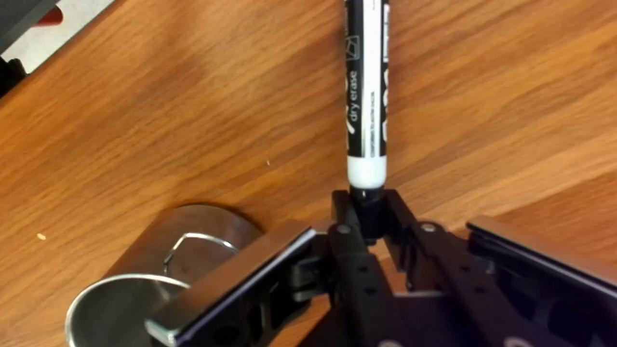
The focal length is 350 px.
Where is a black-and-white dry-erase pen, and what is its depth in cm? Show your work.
Pixel: (371, 116)
Opposite edges: (346, 98), (387, 98)
Apparent size = 387 − 346 = 41 px
Actual size ≈ 1.7 cm
Depth = focal length × actual size ÷ apparent size = 350 × 1.7 ÷ 41 = 14.5 cm
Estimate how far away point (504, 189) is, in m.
0.191
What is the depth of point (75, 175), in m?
0.222
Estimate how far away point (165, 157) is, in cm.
20.9
